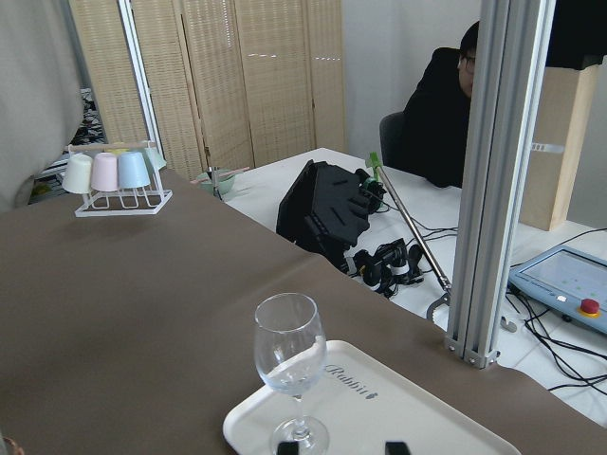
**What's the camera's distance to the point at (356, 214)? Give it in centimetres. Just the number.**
105.3

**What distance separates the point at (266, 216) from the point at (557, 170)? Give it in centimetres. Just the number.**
77.0

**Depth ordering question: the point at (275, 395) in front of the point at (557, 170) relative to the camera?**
Yes

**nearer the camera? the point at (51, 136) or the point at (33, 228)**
point at (33, 228)

